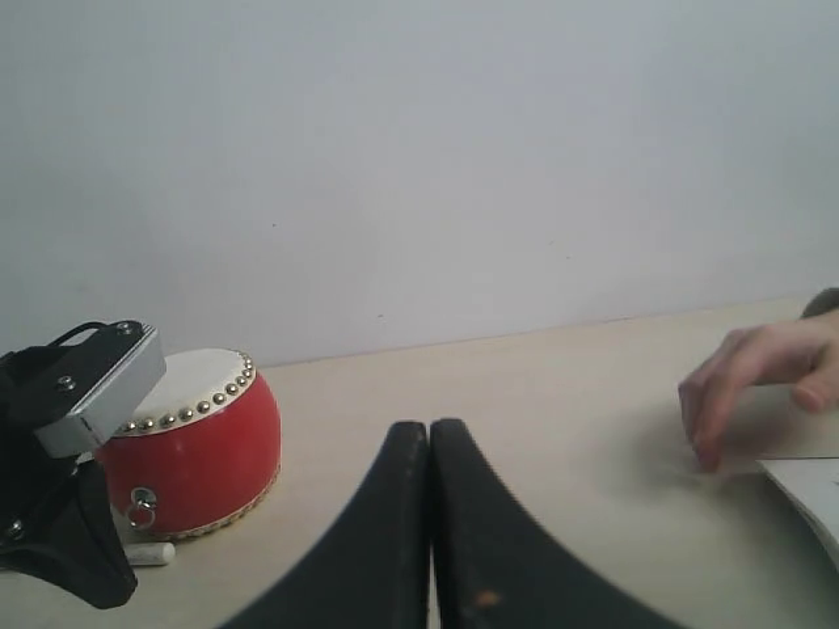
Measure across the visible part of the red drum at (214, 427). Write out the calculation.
True size ≈ 13.8 cm
Edges: (139, 530), (256, 371)
Apparent size = √((256 - 139)² + (530 - 371)²) = 197 px
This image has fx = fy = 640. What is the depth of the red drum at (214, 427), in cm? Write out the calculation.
Distance = focal length · true size / apparent size = 640 · 13.8 / 197 = 44.8 cm
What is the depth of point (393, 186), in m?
0.64
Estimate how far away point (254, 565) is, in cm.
44.1
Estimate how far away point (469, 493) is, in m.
0.09
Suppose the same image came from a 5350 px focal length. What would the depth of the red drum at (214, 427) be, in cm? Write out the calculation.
Distance = focal length · true size / apparent size = 5350 · 13.8 / 197 = 374.8 cm
